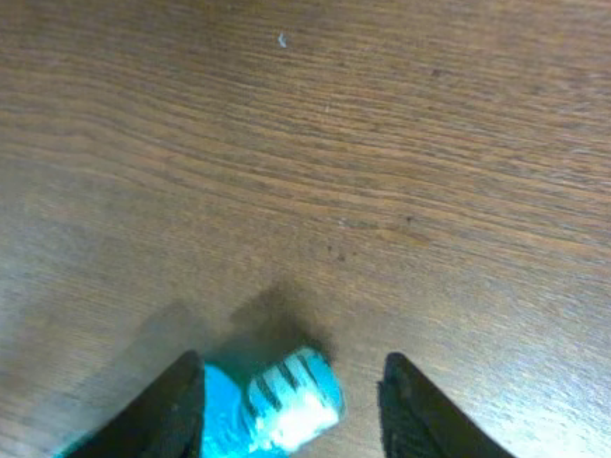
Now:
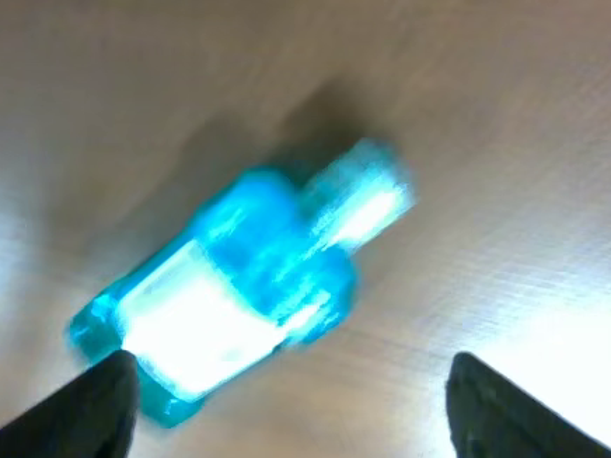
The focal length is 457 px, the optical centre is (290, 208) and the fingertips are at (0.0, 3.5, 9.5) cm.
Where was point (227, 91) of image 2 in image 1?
[182, 283]
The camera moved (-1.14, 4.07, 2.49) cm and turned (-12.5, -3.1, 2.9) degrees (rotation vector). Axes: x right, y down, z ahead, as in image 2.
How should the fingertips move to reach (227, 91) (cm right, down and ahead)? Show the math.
In image 1: (182, 283)
Lens distortion: small
With the camera's turn undone = (182, 283) rotated by (12.5, 3.1, -2.9) degrees = (210, 187)
Parallax in y = 187 - 91 = 96 px
Pixels from centre = 187 - 208 = -21 px
Depth = (focal length * move down - pixels from centre * move ahead) / parallax = (457 * 4.07 - (-21) * 2.49) / 96 = (1859.99 - (-52.29)) / 96 = 1912.28 / 96 = 19.9 cm
Right of the camera = (x - centre x) * depth / focal length = (227 - 290) * 19.9 / 457 = -2.7 cm
Down from the camera = (y - centre y) * depth / focal length = (91 - 208) * 19.9 / 457 = -5.1 cm
Offset = (right, down, depth) - fingertips = (-2.7, -5.1, 19.9) - (0.0, 3.5, 9.5) = (-2.7, -8.6, 10.4) cm
Between the fingers? no
